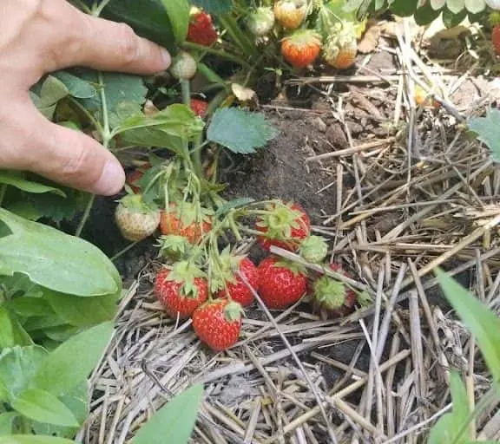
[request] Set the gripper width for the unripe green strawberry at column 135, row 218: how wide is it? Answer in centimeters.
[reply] 1.9 cm
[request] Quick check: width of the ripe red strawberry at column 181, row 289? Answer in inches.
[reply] 1.0 in
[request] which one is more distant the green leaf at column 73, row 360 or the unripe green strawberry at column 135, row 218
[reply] the unripe green strawberry
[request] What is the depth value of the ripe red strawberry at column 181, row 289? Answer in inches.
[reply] 22.6 in
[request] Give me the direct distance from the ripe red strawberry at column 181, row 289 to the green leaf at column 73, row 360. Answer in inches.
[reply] 4.1 in
